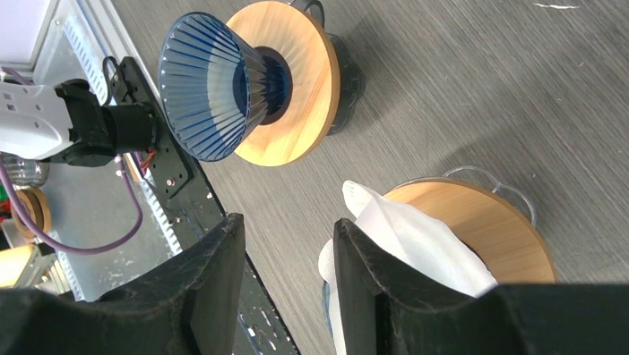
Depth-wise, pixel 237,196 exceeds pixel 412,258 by 30.9 centimeters.
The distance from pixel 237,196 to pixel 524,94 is 30.9 centimeters.
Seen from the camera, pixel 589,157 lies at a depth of 26.5 centimeters.
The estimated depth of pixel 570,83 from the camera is 26.4 centimeters.
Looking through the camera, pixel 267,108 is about 26.4 centimeters away.
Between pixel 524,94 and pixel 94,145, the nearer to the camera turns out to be pixel 524,94.
